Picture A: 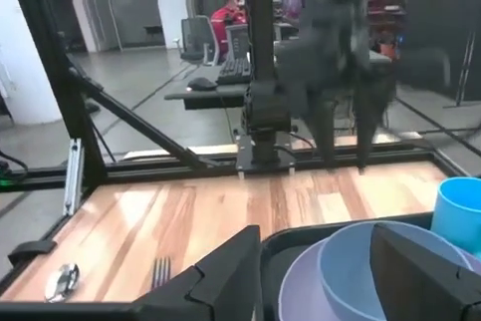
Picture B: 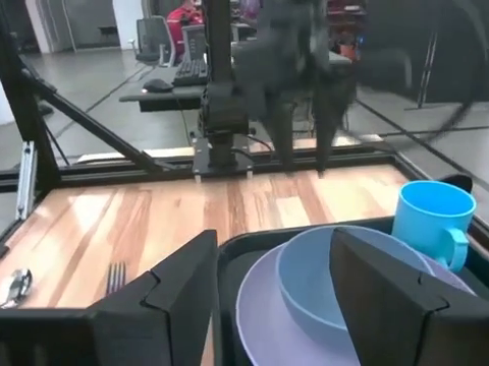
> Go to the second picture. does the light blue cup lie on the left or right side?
Right.
